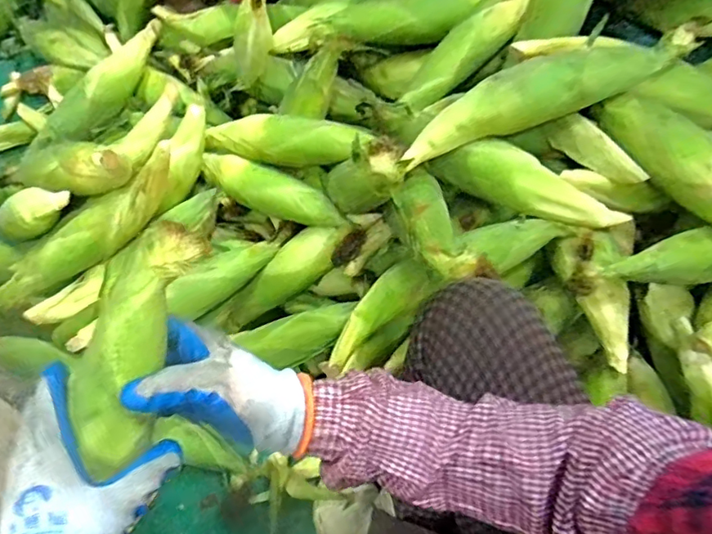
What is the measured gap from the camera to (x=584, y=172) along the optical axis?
2.469 ft

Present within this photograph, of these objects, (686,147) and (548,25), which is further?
(548,25)

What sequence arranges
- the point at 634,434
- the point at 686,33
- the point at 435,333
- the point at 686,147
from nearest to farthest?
the point at 634,434
the point at 435,333
the point at 686,147
the point at 686,33

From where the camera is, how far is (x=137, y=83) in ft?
3.049

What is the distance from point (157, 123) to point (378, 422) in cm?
56.9

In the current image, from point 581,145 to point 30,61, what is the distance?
1182 millimetres

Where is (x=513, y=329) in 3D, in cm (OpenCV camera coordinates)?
(14.5, 6.1, 52.6)

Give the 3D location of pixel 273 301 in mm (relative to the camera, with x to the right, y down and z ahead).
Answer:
(-133, 56, 822)

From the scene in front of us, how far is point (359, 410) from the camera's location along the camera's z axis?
39.9 centimetres

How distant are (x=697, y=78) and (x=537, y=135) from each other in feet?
0.642

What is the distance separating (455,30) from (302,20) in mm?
228

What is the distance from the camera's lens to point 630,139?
70.9cm

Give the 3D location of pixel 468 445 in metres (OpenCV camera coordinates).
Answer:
(0.079, 0.130, 0.391)

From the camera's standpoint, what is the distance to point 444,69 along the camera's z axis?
31.51 inches

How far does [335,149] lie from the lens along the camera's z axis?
2.418 ft

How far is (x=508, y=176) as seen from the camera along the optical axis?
0.687 meters

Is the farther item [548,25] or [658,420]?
[548,25]

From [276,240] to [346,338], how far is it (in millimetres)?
236

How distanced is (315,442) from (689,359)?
53.3cm

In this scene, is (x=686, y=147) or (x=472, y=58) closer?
(x=686, y=147)

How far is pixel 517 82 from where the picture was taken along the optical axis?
0.694 m

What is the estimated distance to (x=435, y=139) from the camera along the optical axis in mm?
682

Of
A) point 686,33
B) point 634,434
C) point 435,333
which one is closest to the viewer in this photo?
point 634,434
